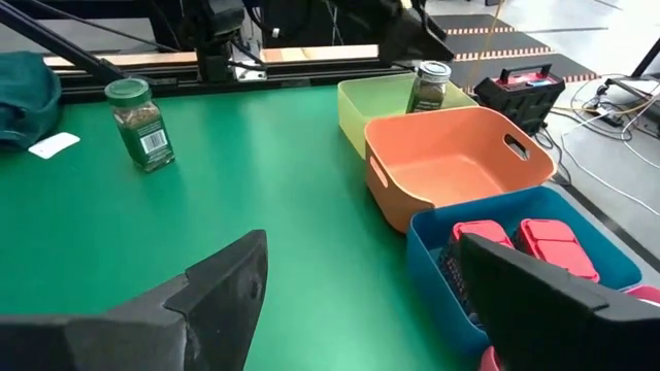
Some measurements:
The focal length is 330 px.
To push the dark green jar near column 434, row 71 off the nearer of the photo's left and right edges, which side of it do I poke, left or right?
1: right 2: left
2
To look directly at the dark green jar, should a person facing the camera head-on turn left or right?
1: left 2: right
1
